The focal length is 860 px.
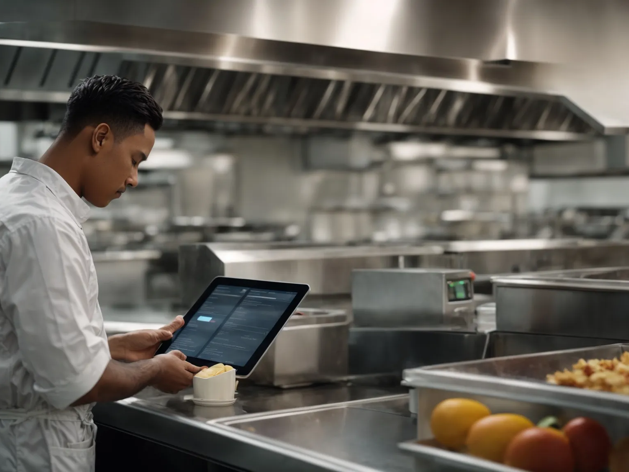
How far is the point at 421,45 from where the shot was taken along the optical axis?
139 inches

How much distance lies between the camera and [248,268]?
3366 millimetres

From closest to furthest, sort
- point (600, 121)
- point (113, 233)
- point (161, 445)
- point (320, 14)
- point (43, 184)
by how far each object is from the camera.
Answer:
point (43, 184) → point (161, 445) → point (320, 14) → point (600, 121) → point (113, 233)

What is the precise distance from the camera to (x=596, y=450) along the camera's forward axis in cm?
144

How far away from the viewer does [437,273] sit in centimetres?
321

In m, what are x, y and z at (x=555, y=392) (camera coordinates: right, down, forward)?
(0.42, 0.28, 1.51)

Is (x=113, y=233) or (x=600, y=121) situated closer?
(x=600, y=121)

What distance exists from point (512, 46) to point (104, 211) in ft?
17.8

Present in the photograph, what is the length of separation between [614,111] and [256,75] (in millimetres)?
2244

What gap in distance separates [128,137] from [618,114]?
2784 mm

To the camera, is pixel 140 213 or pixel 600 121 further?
pixel 140 213

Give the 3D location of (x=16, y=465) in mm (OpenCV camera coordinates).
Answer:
(-653, 503, 1869)

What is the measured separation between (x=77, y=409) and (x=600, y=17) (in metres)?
3.10

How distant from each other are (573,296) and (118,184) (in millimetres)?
1481

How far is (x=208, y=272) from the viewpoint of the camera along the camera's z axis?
11.1ft

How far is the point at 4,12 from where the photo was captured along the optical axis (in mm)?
2831

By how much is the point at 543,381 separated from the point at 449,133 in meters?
5.14

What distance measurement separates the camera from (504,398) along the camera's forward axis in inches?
62.0

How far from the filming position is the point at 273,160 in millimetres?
9605

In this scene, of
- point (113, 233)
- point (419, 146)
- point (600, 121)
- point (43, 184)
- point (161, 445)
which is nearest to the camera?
point (43, 184)

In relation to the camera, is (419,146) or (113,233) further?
(419,146)

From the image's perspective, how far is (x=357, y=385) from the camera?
2.82m

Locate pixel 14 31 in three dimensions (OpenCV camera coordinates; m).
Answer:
(-1.01, -0.69, 2.89)
